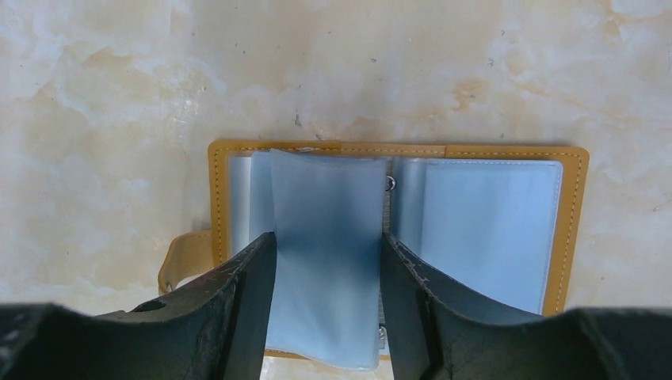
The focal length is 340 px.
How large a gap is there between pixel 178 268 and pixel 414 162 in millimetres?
111

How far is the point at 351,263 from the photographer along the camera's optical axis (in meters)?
0.139

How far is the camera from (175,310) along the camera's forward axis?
0.068 metres

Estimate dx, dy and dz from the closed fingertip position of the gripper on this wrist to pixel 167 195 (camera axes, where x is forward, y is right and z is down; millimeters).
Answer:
(9, -74, -19)

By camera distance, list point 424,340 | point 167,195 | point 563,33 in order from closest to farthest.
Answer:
point 424,340, point 563,33, point 167,195

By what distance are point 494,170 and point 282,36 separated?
106 mm

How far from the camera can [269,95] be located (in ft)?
0.481

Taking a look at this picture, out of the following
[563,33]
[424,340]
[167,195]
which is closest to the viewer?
[424,340]

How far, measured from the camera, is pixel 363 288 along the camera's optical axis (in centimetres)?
14.1

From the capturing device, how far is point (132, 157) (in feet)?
0.509

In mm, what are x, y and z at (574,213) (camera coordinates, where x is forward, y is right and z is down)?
(149, 104, 9)

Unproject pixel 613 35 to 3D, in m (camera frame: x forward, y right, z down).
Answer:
(0.135, 0.110, -0.063)

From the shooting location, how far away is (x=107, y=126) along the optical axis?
0.153 m

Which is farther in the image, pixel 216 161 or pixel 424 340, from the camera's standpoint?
pixel 216 161

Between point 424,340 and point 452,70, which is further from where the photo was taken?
point 452,70

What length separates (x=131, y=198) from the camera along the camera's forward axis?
0.522ft

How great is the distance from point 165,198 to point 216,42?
2.89 inches

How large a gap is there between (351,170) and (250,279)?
57 mm

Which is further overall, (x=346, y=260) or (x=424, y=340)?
(x=346, y=260)

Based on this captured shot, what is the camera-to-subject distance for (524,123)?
143mm

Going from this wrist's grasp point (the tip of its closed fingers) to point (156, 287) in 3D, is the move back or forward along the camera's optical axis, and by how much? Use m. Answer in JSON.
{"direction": "forward", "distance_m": 0.019}

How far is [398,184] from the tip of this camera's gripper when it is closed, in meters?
0.039

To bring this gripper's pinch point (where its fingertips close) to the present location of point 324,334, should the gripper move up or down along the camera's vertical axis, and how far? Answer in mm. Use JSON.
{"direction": "down", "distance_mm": 40}

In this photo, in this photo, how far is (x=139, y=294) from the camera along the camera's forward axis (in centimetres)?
16.9

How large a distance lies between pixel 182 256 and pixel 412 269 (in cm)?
10.2

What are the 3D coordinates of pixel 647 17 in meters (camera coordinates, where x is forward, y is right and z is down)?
(0.133, 0.122, -0.068)

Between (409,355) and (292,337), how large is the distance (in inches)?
2.92
